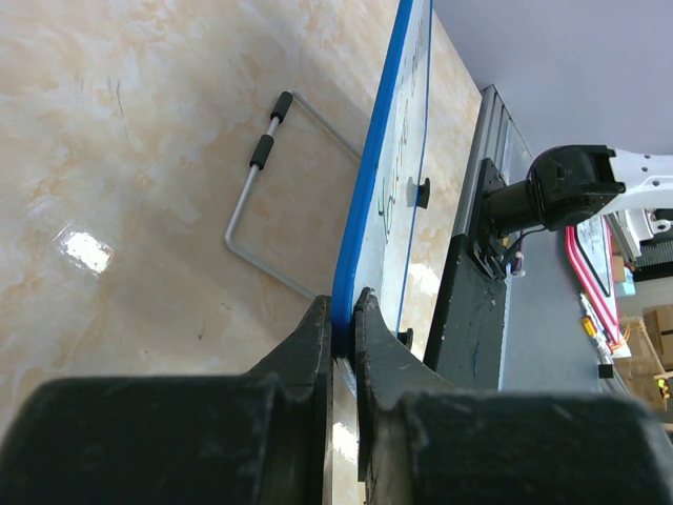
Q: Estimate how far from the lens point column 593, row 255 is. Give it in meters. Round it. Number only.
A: 0.89
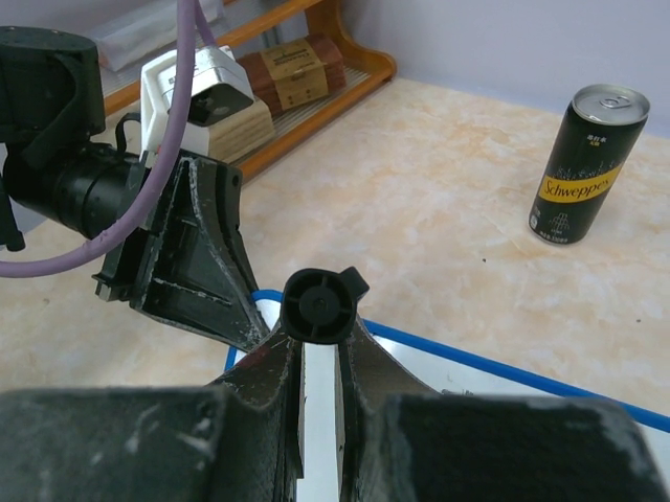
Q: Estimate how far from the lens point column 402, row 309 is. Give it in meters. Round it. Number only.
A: 0.39
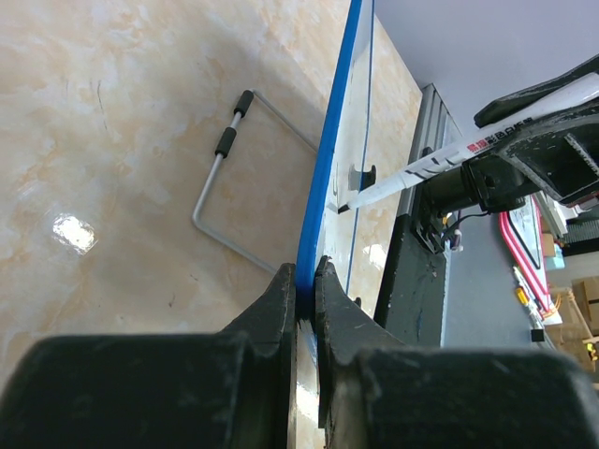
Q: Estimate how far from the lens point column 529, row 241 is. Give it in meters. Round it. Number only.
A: 0.90
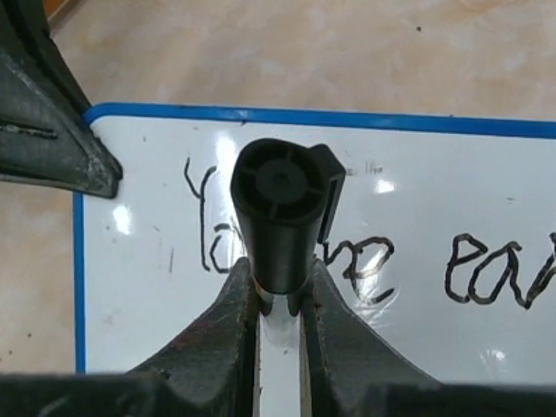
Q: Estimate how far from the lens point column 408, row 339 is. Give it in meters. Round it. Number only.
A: 0.20
